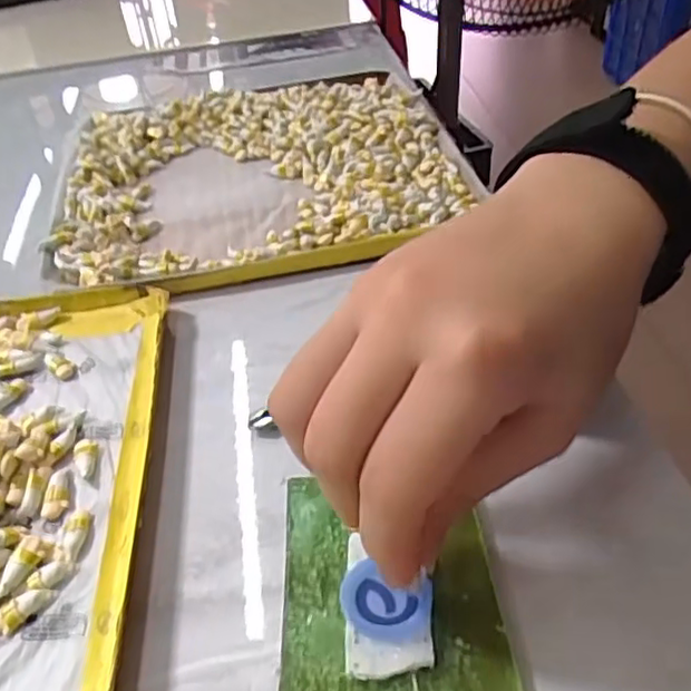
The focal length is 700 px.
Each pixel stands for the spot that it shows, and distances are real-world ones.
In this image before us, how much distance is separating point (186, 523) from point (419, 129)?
29.6 centimetres

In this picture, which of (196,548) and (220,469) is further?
(220,469)

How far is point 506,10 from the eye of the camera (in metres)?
0.718

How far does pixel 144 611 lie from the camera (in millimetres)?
219

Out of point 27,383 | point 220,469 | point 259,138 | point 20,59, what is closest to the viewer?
point 220,469

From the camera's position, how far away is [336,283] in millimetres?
354

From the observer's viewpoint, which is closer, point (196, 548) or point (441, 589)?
point (441, 589)

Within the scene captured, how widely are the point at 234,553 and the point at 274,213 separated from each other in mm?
229

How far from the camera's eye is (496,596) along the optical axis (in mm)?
217

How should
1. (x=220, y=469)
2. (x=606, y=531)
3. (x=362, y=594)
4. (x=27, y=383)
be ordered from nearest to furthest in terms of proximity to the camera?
(x=362, y=594)
(x=606, y=531)
(x=220, y=469)
(x=27, y=383)

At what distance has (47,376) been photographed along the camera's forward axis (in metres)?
0.308

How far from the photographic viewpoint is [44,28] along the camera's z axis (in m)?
0.793

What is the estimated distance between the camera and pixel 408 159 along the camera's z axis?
42.4 centimetres

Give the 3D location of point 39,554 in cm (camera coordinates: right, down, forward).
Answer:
(-10.2, 7.0, 22.8)

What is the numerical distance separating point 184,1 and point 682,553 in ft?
2.900

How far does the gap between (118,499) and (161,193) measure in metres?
0.240

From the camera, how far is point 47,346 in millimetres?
319

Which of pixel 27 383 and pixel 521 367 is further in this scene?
pixel 27 383

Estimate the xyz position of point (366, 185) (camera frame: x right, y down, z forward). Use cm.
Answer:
(1.2, -9.2, 41.3)

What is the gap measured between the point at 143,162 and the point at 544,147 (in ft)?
1.019

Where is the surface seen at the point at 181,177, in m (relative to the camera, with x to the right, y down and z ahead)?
(-0.105, -0.107, 0.452)

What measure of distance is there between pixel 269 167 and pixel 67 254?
0.143 m

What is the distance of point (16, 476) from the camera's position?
257 mm
